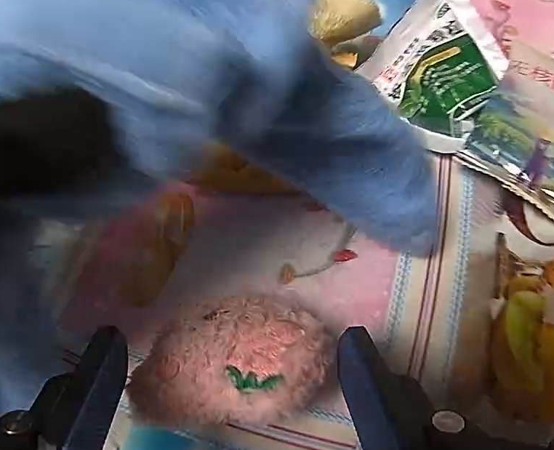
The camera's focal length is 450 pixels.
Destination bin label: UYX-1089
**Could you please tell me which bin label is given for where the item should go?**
UYX-1089

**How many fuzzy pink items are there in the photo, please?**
One

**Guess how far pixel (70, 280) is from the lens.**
182mm.

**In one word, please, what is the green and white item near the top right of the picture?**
Packet

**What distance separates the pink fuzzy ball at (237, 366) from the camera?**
113mm.

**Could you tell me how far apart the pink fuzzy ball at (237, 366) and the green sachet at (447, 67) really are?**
151mm.

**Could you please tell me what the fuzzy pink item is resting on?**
A patterned tablecloth

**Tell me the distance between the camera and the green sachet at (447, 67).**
179mm.

